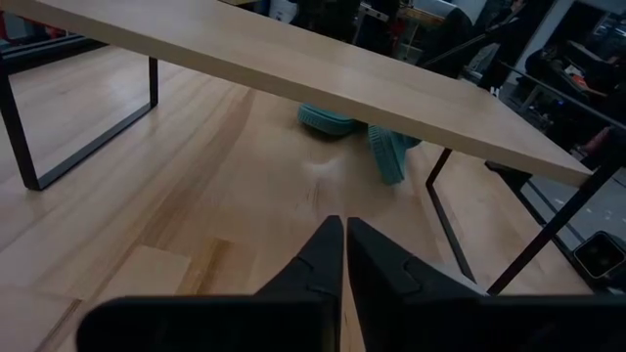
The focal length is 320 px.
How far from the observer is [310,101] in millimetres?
214

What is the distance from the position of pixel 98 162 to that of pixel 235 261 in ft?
0.562

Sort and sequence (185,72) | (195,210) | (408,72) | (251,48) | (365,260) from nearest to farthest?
1. (365,260)
2. (251,48)
3. (195,210)
4. (408,72)
5. (185,72)

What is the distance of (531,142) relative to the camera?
262 mm

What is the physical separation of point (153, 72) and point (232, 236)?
0.280 m

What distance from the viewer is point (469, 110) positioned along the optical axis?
29.4 cm

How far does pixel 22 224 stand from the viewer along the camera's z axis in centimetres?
22.8

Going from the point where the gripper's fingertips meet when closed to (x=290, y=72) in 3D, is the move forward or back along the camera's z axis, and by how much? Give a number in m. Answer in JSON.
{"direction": "forward", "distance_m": 0.111}

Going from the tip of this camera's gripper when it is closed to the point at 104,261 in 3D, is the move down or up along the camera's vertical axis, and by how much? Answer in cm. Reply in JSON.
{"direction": "down", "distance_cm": 4.0}

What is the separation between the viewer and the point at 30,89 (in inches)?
14.33

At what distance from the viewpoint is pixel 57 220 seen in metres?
0.239

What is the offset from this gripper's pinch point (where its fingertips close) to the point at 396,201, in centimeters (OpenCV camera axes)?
(9.5, 1.0, 29.7)

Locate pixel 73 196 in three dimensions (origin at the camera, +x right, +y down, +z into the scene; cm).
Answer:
(-20.1, 1.4, 26.2)

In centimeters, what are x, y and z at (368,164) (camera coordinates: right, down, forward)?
(7.8, -2.1, 46.6)

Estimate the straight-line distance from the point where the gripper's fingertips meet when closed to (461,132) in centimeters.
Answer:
16.1

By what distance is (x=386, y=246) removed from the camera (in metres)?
0.080

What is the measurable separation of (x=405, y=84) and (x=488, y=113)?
0.279 feet

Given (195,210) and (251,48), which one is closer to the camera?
(251,48)

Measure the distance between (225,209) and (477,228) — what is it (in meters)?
0.323

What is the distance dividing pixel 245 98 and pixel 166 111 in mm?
143

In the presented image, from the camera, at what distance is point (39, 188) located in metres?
0.257

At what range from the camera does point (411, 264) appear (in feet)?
0.230

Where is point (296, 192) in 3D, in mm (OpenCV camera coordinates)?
(-21, 15, 361)

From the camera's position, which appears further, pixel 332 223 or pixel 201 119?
pixel 201 119

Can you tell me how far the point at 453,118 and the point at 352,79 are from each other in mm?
86

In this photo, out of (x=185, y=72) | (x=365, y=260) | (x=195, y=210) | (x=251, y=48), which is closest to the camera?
(x=365, y=260)

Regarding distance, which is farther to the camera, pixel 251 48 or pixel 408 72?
pixel 408 72
